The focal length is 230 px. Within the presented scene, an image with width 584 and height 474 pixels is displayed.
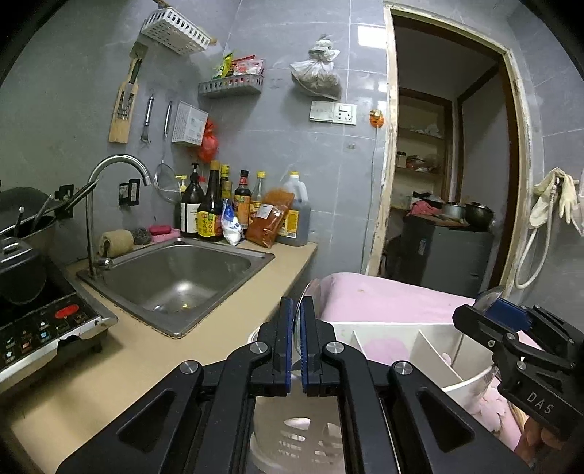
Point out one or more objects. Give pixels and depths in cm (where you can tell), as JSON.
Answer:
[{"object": "divided holder", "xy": [420, 350]}, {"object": "steel sink", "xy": [175, 281], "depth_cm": 63.8}]

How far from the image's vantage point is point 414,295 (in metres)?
0.438

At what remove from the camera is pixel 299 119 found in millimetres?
744

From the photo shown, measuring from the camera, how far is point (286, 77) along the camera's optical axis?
2.334 ft

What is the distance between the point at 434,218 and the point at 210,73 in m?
1.454

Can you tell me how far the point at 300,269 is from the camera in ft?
1.844

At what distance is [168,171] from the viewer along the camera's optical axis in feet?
2.233

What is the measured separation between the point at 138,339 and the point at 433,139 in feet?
7.949

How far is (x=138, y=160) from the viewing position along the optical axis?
0.355 m

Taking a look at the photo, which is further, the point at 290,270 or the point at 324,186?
the point at 324,186

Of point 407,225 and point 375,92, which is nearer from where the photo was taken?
point 375,92

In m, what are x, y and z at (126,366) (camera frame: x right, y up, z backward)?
(-0.192, -0.138, -0.174)

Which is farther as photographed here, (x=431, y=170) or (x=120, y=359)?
(x=431, y=170)

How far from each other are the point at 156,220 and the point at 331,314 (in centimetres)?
66.3

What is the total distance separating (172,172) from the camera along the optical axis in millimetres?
703

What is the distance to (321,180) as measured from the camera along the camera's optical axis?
78.3 centimetres

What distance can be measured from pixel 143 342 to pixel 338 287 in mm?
384

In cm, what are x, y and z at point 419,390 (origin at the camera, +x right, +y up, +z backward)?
(3.8, -4.4, -4.9)
